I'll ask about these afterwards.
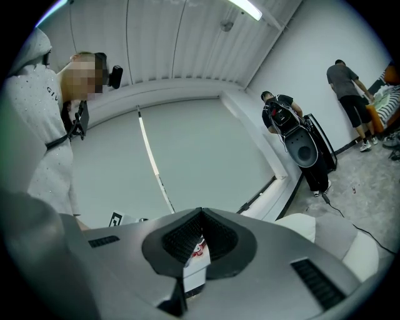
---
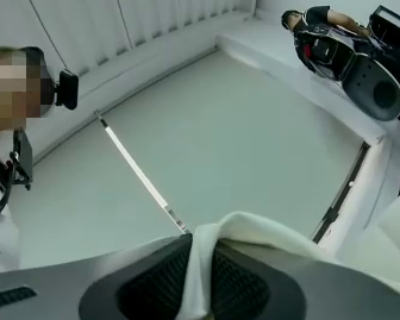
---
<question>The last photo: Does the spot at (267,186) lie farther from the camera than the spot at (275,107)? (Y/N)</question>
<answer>N</answer>
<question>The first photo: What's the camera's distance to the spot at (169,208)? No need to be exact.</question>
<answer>About 1.0 meters.</answer>
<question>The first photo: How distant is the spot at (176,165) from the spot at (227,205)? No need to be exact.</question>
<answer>It comes to 0.9 meters.</answer>
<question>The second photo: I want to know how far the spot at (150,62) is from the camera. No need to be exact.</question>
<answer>About 2.0 meters from the camera.</answer>
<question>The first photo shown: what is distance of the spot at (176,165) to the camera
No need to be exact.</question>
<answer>Its depth is about 1.2 meters.</answer>
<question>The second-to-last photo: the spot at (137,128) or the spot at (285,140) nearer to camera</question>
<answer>The spot at (285,140) is closer to the camera.</answer>
